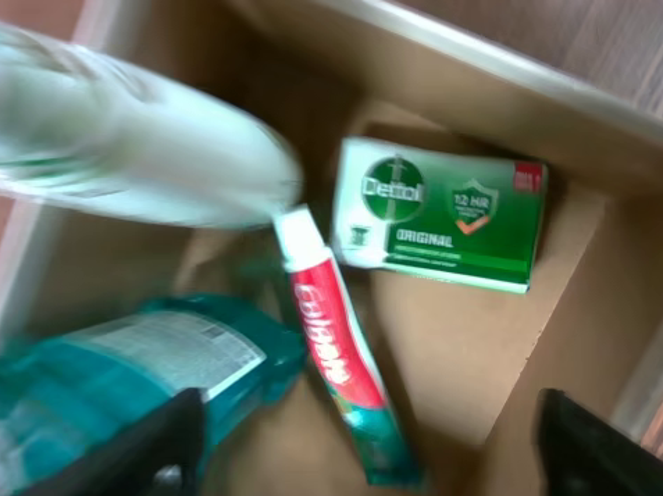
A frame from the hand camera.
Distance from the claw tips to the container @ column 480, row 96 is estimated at 9.9 cm.
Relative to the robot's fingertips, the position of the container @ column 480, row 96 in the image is higher.
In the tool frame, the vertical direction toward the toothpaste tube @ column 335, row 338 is down.
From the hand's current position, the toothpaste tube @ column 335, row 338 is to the left.
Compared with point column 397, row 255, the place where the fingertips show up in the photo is lower.
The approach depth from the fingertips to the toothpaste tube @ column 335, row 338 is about 8.6 cm.
